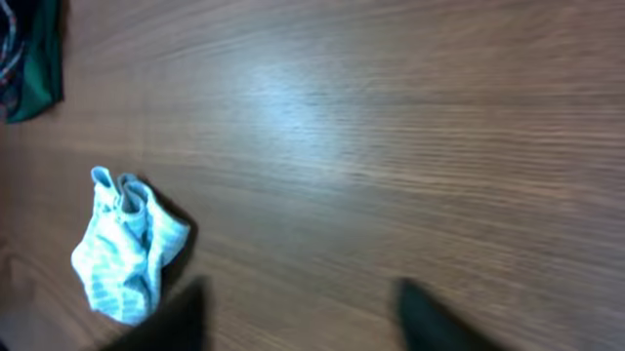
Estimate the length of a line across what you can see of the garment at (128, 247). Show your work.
Actual span ≈ 14.3 cm
Edge pixels: (111, 316), (144, 183)
Span in pixels = √((144 - 111)² + (316 - 183)²) = 137 px
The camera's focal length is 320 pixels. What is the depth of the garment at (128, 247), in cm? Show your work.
Distance from the camera = focal length · actual span / span in pixels = 320 · 14.3 / 137 = 33.4 cm
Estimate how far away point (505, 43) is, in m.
0.16
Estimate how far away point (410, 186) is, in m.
0.19
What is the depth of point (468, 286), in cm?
17.2
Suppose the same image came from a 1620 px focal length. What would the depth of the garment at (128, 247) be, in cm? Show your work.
Distance from the camera = focal length · actual span / span in pixels = 1620 · 14.3 / 137 = 169.1 cm
